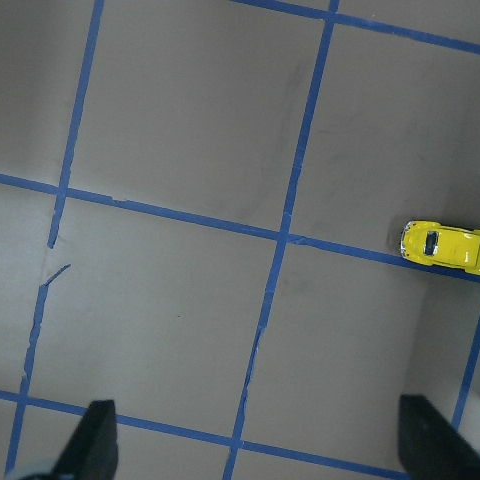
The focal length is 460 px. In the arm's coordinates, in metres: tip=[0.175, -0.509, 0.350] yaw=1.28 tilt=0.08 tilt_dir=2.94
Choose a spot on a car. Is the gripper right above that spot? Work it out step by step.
Car: pixel (430, 244)
Spot straight below the gripper: (235, 288)
Gap right in the picture ≈ 0.204 m
Gap up in the picture ≈ 0.045 m
Picture right, in the arm's axes = (cos(yaw), sin(yaw)) = (cos(1.28), sin(1.28)) = (0.287, 0.958)
Picture up, in the arm's axes = (-sin(yaw), cos(yaw)) = (-0.958, 0.287)
Move = gap right · picture right + gap up · picture up = 0.204 · (0.287, 0.958) + 0.045 · (-0.958, 0.287) = (0.015, 0.208) m
Goal = tip + move = (0.175, -0.509) + (0.015, 0.208) = (0.190, -0.301) m
Distance to move = √(0.015² + 0.208²) = 0.209 m
Lined up (within 0.02 m)? 0.209 ≥ 0.02, so no
